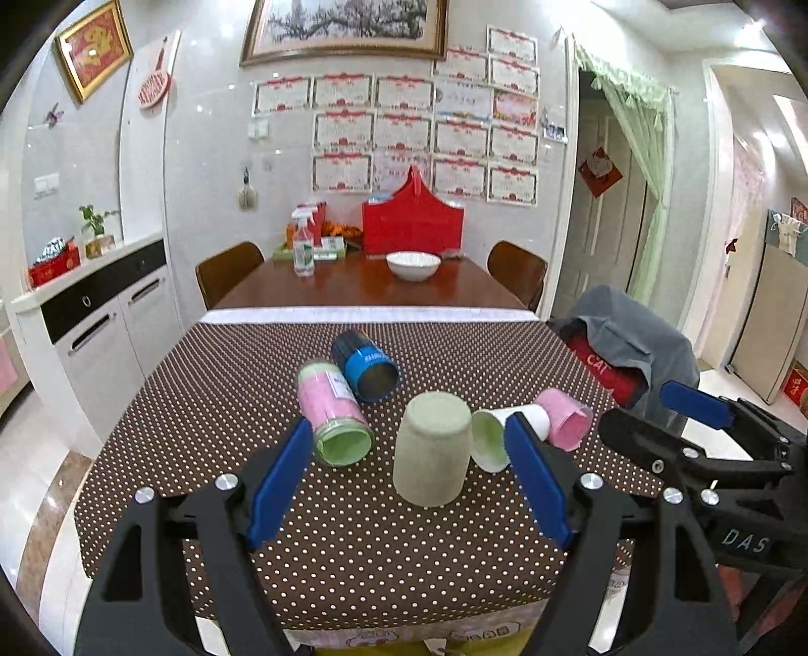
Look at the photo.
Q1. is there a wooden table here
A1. yes

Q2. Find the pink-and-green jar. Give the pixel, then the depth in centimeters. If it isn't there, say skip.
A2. (334, 422), 30.6 cm

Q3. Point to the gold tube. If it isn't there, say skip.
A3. skip

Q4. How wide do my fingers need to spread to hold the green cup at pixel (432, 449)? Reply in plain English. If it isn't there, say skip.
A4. Probably around 6.9 cm.

